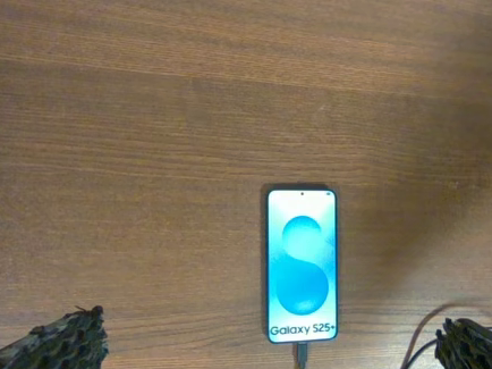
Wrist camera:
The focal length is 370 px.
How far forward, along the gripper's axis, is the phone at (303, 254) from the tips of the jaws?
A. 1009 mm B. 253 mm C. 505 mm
B
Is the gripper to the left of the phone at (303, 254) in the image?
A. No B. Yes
B
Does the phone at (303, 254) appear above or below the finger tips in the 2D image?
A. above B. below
A
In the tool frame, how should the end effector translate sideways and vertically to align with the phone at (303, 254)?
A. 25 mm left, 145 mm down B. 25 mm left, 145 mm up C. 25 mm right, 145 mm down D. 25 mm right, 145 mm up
C
